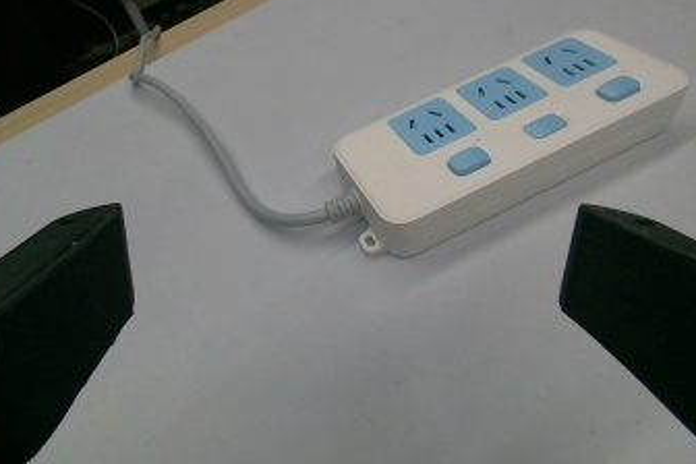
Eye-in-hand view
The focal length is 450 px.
How big is the white power strip along its longest side?
=> 166 millimetres
